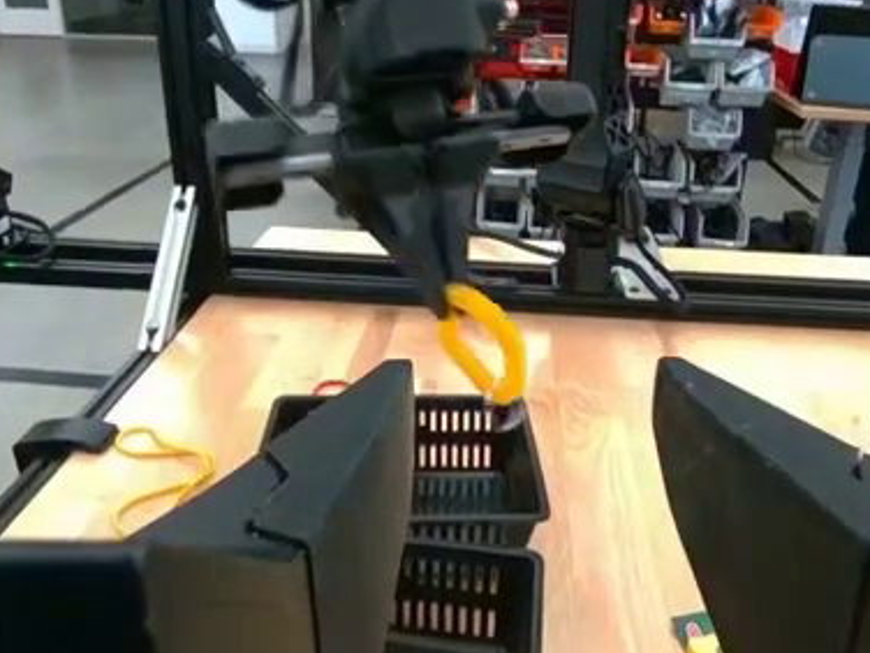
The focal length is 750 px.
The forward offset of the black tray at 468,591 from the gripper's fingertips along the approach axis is 18.2 cm.
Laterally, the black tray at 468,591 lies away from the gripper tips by 0.7 cm left.
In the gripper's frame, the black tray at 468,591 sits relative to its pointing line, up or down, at 21.6 cm down.
